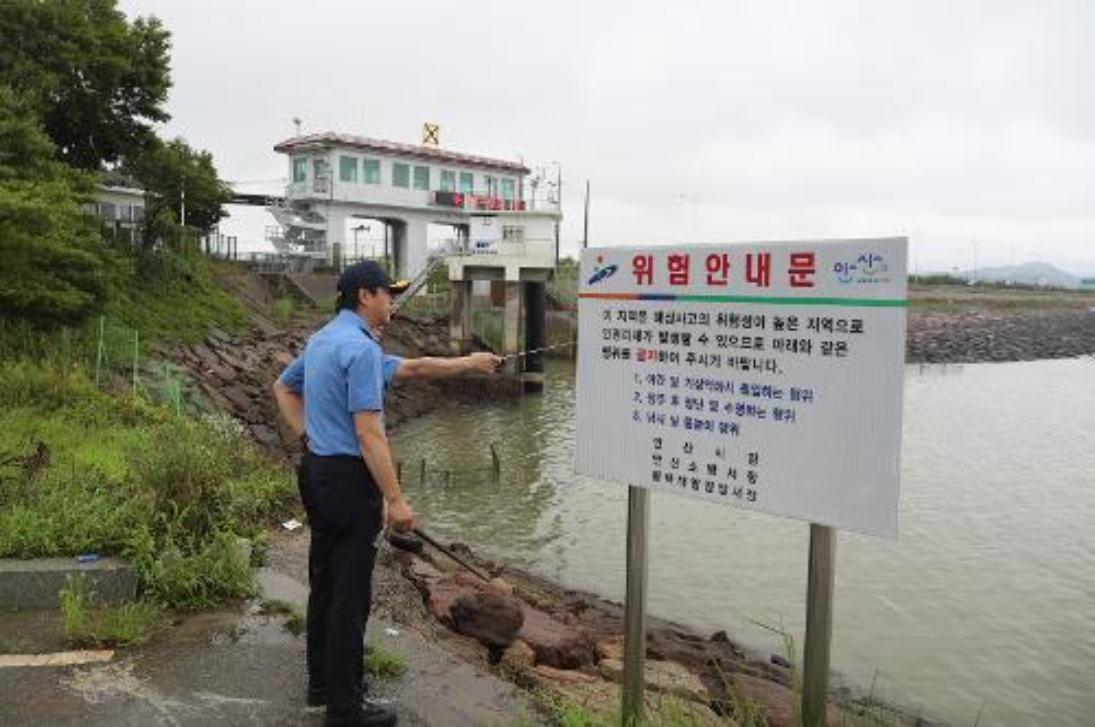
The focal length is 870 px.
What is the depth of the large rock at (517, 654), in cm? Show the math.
Opposite edges: (505, 669), (531, 647)
True span ~ 20.2 cm
Span in pixels = sqrt((531 - 505)**2 + (669 - 647)**2) = 34 px
Distance = focal length * true span / span in pixels = 870 * 20.2 / 34 = 516.9 cm
